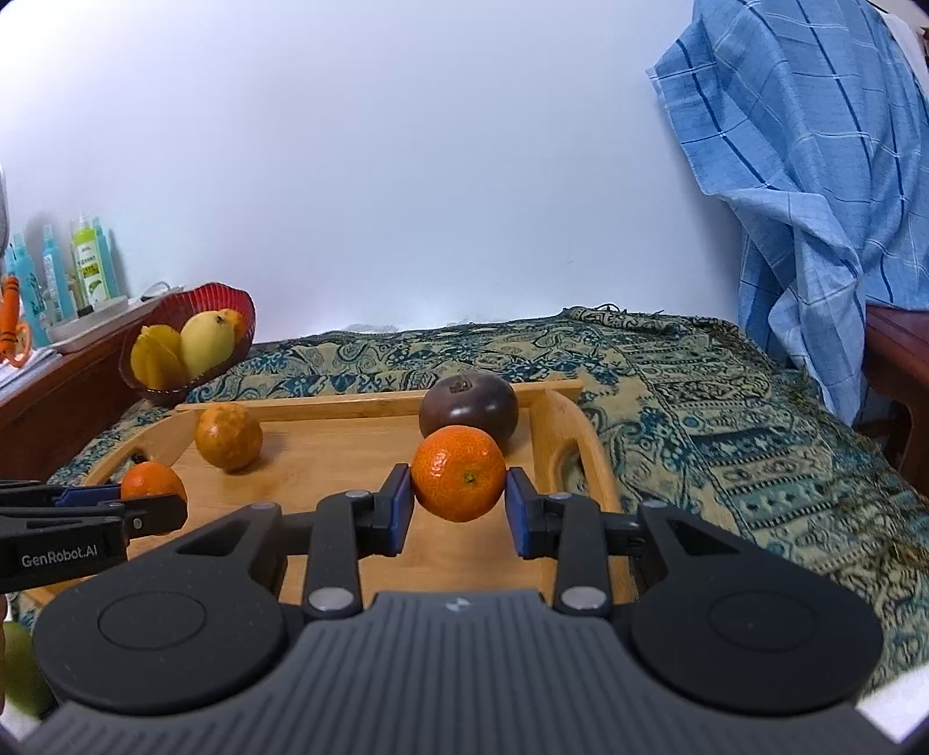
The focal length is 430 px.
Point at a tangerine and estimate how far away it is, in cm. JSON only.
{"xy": [459, 467], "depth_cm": 12.9}
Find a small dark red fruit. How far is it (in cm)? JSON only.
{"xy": [475, 396], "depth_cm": 26.9}
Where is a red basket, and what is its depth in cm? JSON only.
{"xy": [175, 308], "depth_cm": 57.6}
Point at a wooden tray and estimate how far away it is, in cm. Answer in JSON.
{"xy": [324, 444], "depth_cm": 31.9}
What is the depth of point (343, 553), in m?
0.071
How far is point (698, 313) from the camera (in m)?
0.660
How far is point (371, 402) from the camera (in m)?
0.345
